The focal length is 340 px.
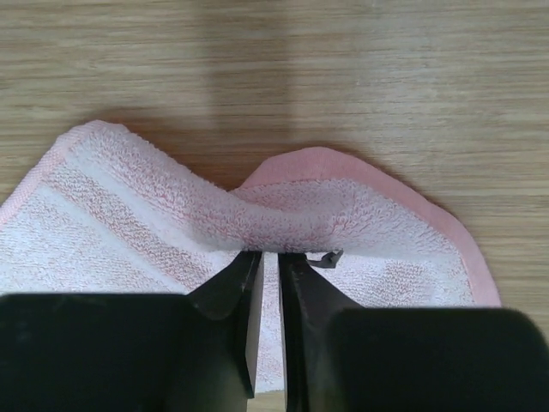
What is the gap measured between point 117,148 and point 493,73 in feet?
0.46

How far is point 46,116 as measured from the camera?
5.39 inches

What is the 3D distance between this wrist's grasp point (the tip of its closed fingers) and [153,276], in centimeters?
7.0

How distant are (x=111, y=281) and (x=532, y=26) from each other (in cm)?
21.4

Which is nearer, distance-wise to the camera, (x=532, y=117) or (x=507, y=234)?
(x=532, y=117)

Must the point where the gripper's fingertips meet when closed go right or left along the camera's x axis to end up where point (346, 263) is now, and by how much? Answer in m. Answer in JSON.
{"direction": "right", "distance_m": 0.037}

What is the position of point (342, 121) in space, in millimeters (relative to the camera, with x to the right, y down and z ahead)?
(26, -33, 130)

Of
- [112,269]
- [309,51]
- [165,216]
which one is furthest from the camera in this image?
[112,269]

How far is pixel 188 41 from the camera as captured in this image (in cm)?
11.8

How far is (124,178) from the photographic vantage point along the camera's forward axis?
0.436 ft

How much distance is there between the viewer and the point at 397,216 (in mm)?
135

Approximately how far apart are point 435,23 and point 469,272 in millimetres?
108

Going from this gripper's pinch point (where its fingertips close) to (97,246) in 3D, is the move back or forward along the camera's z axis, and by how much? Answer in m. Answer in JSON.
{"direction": "forward", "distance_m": 0.019}

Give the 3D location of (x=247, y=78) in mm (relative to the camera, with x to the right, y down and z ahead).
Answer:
(-10, -47, 124)

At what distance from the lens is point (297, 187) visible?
5.18 inches

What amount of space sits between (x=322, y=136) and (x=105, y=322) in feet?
0.38

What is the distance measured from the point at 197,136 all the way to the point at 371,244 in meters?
0.08

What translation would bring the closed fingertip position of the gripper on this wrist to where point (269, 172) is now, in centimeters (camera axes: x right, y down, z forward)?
(0.0, -3.1, -1.2)

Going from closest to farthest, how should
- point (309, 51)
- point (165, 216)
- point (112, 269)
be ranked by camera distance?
point (309, 51) < point (165, 216) < point (112, 269)

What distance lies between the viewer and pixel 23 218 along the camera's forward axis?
0.526 ft

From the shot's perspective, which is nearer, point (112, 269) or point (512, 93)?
point (512, 93)

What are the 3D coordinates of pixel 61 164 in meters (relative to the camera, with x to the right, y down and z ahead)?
(-0.091, -0.017, 0.141)

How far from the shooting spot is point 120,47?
0.12 metres

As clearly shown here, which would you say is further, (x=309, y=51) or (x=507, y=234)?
(x=507, y=234)

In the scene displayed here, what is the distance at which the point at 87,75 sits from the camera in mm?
127

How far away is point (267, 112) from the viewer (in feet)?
0.43

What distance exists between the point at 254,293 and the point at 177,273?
2.92 inches
